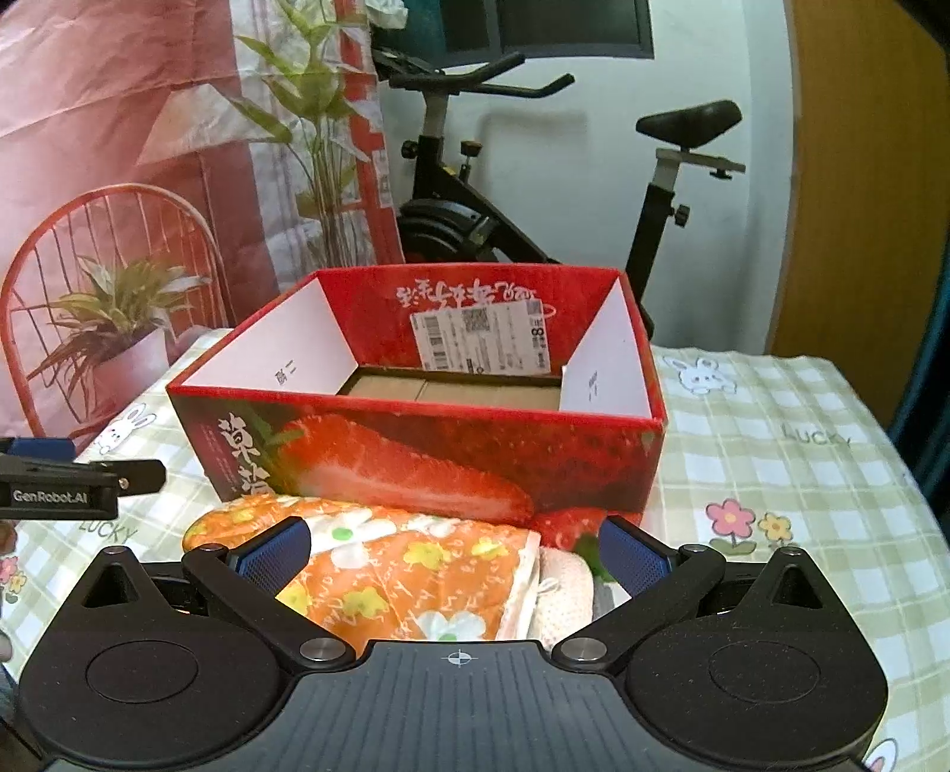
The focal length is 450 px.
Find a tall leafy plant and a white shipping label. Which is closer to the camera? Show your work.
Tall leafy plant: at (308, 89), depth ≈ 68.8 cm
White shipping label: at (496, 339), depth ≈ 42.4 cm
Compare the depths: 42.4 < 68.8
Closer to the camera: white shipping label
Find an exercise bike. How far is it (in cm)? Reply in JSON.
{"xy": [450, 223], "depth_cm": 108.2}
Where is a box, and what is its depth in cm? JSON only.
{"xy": [328, 432], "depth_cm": 23.6}
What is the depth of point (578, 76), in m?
0.94
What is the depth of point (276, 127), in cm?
66.9
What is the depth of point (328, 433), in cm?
23.6
